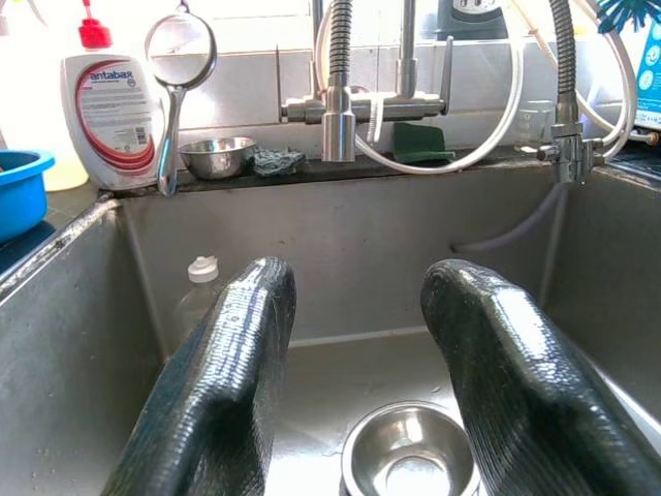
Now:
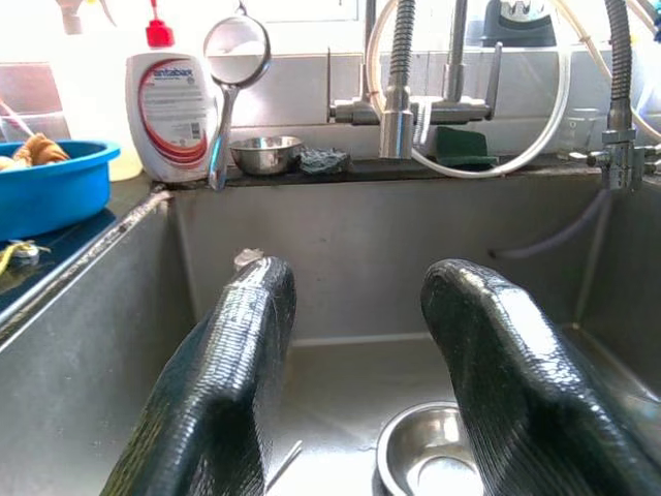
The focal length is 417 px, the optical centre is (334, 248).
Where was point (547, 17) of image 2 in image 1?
[498, 9]
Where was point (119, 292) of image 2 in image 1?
[58, 312]
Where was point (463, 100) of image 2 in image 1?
[416, 96]
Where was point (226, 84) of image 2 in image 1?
[172, 85]
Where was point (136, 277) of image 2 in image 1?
[79, 293]
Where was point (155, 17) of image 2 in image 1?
[88, 15]
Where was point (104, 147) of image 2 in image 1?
[38, 157]
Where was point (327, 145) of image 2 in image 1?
[282, 145]
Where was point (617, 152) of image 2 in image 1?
[565, 145]
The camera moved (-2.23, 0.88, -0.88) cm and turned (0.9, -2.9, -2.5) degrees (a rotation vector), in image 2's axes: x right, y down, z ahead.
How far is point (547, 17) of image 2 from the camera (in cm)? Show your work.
In image 1: (498, 9)
Lens distortion: small
Corrected for the turn = (498, 9) rotated by (-0.9, 2.9, 2.5) degrees = (532, 20)
Parallax in x = 532 - 547 = -15 px
Pixels from centre = 532 - 334 = 198 px
Depth = (focal length * move right - pixels from centre * move ahead) / parallax = (417 * (-2.23) - 198 * (-0.88)) / (-15) = (-929.91 - (-174.24)) / (-15) = -755.67 / (-15) = 50.4 cm
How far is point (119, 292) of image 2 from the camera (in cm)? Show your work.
In image 1: (58, 312)
Lens distortion: small
Corrected for the turn = (58, 312) rotated by (-0.9, 2.9, 2.5) degrees = (84, 305)
Parallax in x = 84 - 119 = -35 px
Pixels from centre = 84 - 334 = -250 px
Depth = (focal length * move right - pixels from centre * move ahead) / parallax = (417 * (-2.23) - (-250) * (-0.88)) / (-35) = (-929.91 - 220) / (-35) = -1149.91 / (-35) = 32.9 cm
